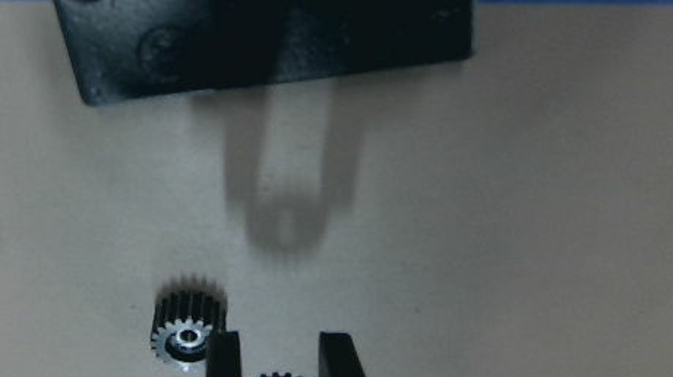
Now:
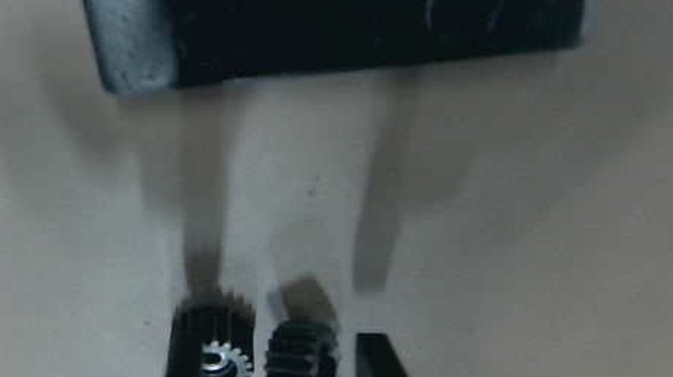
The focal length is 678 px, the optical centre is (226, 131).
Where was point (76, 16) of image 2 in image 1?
[60, 44]
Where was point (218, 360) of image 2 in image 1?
[195, 337]
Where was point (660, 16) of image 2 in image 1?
[546, 31]
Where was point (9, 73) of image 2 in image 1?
[7, 92]
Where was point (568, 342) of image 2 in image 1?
[505, 319]
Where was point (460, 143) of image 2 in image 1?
[388, 143]
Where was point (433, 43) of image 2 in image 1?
[349, 58]
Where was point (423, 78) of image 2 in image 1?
[351, 87]
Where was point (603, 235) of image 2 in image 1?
[523, 221]
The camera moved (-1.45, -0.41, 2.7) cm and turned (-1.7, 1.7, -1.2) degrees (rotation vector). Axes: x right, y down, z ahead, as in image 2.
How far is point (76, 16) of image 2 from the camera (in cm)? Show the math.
In image 1: (60, 44)
Lens distortion: small
With the camera's turn undone = (60, 44) rotated by (1.7, -1.7, 1.2) degrees = (40, 19)
Shift in x = 40 - 76 = -36 px
Pixels from centre = 40 - 226 = -186 px
Depth = (focal length * move right - pixels from centre * move ahead) / shift = (678 * (-1.45) - (-186) * 2.7) / (-36) = (-983.1 - (-502.2)) / (-36) = -480.9 / (-36) = 13.4 cm
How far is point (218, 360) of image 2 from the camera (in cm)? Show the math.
In image 1: (195, 337)
Lens distortion: small
With the camera's turn undone = (195, 337) rotated by (1.7, -1.7, 1.2) degrees = (171, 315)
Shift in x = 171 - 218 = -47 px
Pixels from centre = 171 - 226 = -55 px
Depth = (focal length * move right - pixels from centre * move ahead) / shift = (678 * (-1.45) - (-55) * 2.7) / (-47) = (-983.1 - (-148.5)) / (-47) = -834.6 / (-47) = 17.8 cm
